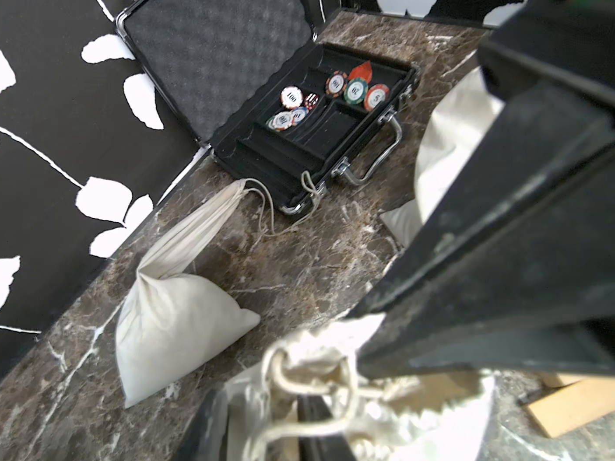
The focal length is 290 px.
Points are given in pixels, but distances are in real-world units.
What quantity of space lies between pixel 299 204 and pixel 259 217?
0.260ft

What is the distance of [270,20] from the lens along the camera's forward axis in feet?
1.622

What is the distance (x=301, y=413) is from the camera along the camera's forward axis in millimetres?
81

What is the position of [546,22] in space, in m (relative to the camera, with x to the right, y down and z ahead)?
(0.052, -0.043, 0.075)

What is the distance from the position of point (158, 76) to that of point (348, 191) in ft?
1.046

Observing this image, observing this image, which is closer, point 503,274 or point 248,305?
point 503,274

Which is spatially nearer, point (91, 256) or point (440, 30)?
point (91, 256)

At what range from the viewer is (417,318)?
0.074 m

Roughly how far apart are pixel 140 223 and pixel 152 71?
26.0cm

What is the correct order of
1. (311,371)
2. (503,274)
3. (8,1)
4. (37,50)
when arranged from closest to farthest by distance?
(503,274)
(311,371)
(8,1)
(37,50)

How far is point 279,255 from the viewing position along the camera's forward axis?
416 millimetres

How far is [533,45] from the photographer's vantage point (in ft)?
0.241

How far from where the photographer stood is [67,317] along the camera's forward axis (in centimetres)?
43.1

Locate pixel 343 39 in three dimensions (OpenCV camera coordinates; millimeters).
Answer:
(67, -364, 620)

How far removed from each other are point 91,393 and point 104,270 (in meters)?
0.184

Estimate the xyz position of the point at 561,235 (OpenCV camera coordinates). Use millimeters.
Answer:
(43, 1, 58)

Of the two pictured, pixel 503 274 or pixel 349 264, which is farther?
pixel 349 264

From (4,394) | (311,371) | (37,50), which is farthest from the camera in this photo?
(4,394)

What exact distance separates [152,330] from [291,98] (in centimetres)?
42.7

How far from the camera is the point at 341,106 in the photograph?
1.646 ft

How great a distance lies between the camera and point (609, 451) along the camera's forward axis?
0.280 meters

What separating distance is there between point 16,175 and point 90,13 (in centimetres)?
22.3

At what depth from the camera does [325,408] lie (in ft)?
0.266
